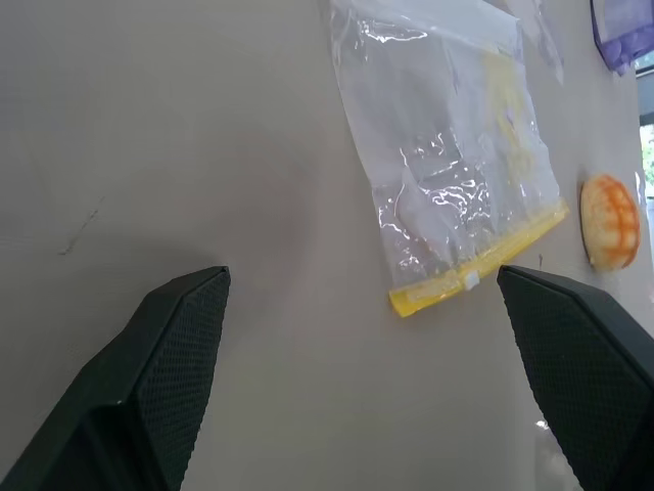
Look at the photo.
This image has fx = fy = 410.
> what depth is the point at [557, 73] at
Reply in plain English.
Around 32.2 cm.
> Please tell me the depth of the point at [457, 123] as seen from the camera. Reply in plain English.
It's about 18.5 cm away.
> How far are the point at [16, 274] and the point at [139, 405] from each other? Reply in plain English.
Straight line: 3.9 cm.
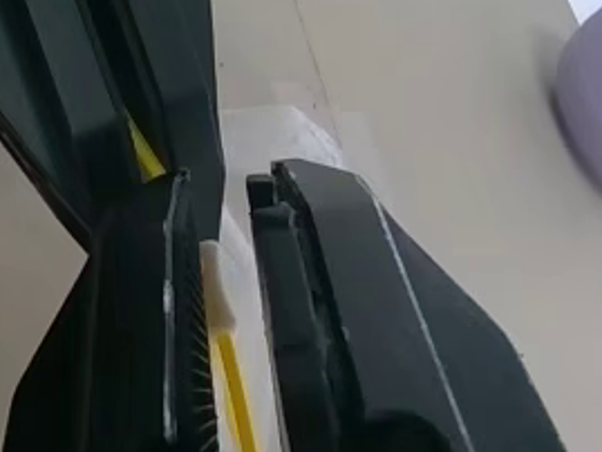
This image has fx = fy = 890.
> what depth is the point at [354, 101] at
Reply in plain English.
Around 33.3 cm.
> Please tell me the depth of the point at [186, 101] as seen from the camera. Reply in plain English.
It's about 12.4 cm away.
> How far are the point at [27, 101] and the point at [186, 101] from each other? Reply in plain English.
Straight line: 2.3 cm.
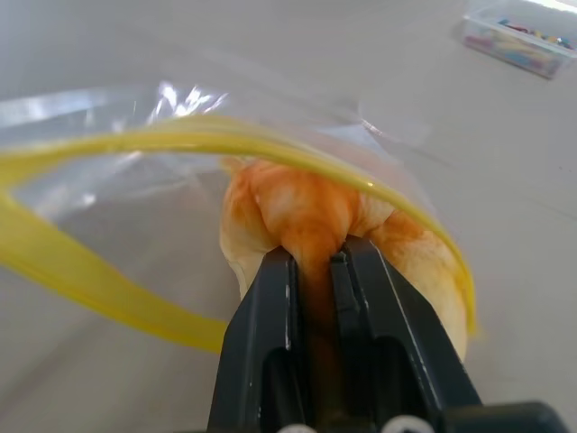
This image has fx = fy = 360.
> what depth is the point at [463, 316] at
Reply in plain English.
Around 10.1 cm.
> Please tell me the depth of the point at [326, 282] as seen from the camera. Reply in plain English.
It's about 7.5 cm away.
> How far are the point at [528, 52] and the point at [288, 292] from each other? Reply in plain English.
Straight line: 33.4 cm.
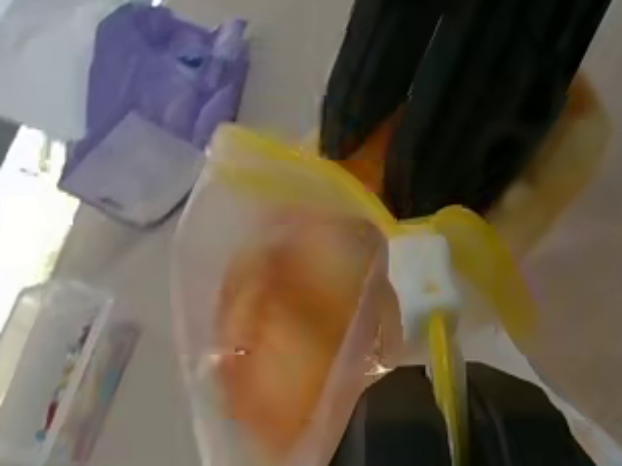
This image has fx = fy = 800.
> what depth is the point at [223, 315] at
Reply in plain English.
Around 16.6 cm.
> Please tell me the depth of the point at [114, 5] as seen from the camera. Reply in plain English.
It's about 47.0 cm away.
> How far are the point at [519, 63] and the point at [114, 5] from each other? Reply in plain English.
Straight line: 37.2 cm.
